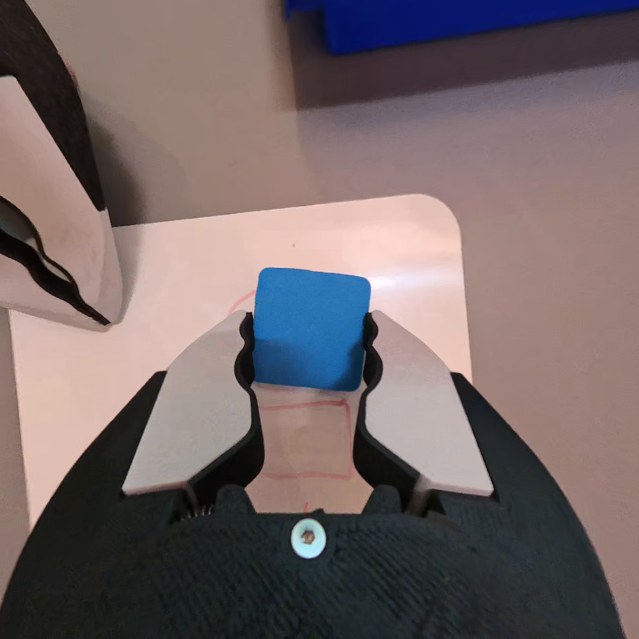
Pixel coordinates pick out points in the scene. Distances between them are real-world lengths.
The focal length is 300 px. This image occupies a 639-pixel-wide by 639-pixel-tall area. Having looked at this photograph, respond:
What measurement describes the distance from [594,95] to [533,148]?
3.8 centimetres

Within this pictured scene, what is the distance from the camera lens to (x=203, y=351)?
9.8 centimetres

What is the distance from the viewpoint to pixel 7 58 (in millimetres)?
84

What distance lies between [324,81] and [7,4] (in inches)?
4.70

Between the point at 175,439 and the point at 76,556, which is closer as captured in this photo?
the point at 76,556

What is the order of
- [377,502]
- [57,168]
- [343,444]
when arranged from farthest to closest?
1. [343,444]
2. [57,168]
3. [377,502]

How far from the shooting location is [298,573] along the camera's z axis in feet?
0.144

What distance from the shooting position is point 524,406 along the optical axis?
15.0cm

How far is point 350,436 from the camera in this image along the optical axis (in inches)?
5.83

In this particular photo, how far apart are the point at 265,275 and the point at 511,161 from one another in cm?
13.4

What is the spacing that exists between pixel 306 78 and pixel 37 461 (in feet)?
0.790

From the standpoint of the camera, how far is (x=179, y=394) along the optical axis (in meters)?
0.081

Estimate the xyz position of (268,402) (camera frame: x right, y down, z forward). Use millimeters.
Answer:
(-26, 43, 148)

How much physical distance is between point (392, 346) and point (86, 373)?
0.505 ft

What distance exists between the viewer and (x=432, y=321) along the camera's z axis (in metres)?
0.151

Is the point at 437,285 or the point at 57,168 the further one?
the point at 437,285

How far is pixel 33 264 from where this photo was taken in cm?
11.3

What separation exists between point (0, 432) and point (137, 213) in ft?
0.445

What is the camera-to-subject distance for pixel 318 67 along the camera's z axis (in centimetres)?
15.5

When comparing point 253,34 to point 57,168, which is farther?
point 253,34

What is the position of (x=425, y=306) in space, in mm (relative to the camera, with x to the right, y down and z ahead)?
(52, -6, 151)

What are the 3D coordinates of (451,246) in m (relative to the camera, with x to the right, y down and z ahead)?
(0.065, -0.036, 0.152)

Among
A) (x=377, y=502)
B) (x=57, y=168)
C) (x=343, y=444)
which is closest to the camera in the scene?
(x=377, y=502)
